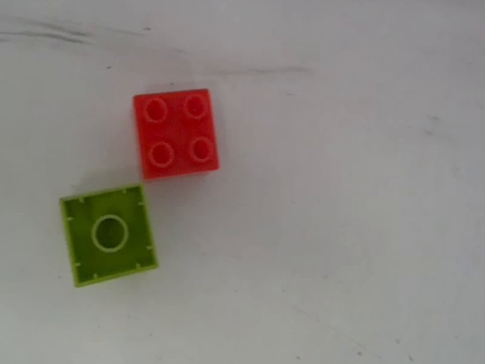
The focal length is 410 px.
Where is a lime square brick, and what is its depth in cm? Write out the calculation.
Position in the image: (105, 218)
Opposite edges: (100, 191), (116, 276)
Span in pixels = √((116 - 100)² + (276 - 191)²) = 86 px
Real span ≈ 3.1 cm
Distance from the camera = focal length · real span / span in pixels = 410 · 3.1 / 86 = 14.8 cm
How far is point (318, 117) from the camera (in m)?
0.194
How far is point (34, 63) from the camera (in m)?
0.169
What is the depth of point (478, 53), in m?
0.213
